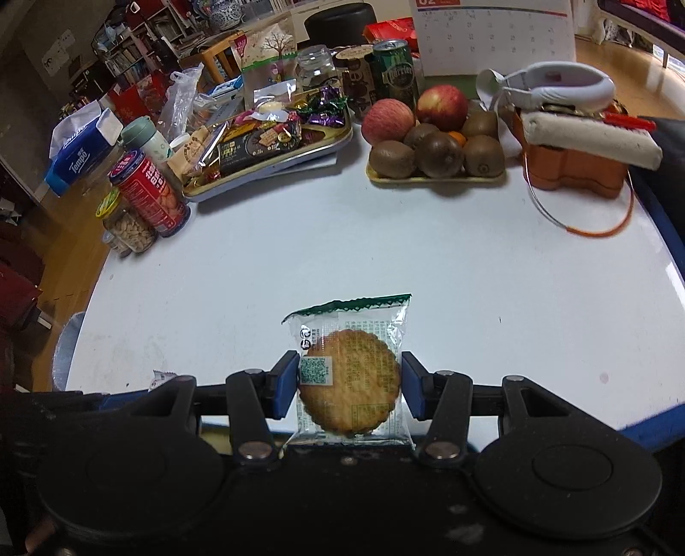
**Is point (611,323) in front of point (371,237), as seen from the camera?**
yes

**Compared with point (393,85), is point (535,493) farther from the camera?**
no

**Can you tell if point (397,274) is closer to the camera than point (412,123)?**
yes

